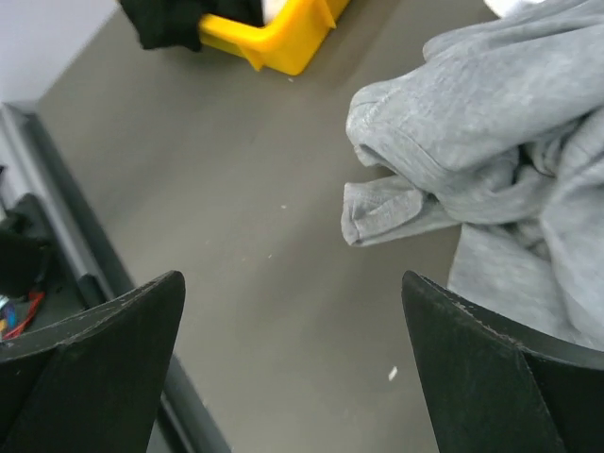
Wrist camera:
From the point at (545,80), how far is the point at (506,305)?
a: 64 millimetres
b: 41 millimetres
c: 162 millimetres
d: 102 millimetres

d: 102 millimetres

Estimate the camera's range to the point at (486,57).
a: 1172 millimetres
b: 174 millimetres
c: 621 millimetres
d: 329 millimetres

b: 174 millimetres

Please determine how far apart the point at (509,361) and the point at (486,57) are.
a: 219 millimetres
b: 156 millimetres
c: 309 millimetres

b: 156 millimetres

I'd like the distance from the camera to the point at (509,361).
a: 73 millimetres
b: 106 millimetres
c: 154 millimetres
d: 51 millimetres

a: 73 millimetres

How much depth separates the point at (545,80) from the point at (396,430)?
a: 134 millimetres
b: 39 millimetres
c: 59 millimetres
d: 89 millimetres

c: 59 millimetres

